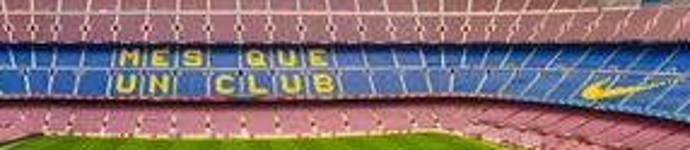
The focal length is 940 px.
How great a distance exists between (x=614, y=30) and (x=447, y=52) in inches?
480

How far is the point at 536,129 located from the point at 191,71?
25.5 m

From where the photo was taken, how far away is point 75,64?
68871 mm

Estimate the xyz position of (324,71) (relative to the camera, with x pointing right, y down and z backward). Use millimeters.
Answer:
(-1619, -272, -71659)

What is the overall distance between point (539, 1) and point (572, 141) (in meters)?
28.3

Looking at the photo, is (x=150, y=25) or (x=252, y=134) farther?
(x=150, y=25)

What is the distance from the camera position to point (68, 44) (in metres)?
71.5

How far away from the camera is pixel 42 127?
57942 mm

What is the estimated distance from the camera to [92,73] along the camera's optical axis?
222 feet

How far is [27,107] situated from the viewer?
2428 inches

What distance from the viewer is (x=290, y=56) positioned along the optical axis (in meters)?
73.4

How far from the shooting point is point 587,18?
75166 millimetres

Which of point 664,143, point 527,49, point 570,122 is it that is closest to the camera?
point 664,143

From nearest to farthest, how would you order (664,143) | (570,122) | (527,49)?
(664,143) → (570,122) → (527,49)

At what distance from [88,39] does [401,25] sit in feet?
84.1

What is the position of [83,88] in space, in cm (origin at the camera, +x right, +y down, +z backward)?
(-1871, 93, -6538)

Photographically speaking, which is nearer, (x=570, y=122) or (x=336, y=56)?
(x=570, y=122)

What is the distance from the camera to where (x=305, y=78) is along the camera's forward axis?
70205mm

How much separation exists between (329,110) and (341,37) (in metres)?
11.5

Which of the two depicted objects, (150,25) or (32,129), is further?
(150,25)

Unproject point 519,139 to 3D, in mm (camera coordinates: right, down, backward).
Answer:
(9967, 3709, -55745)

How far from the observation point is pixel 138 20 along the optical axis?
75.5m

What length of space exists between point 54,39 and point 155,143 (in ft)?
73.9
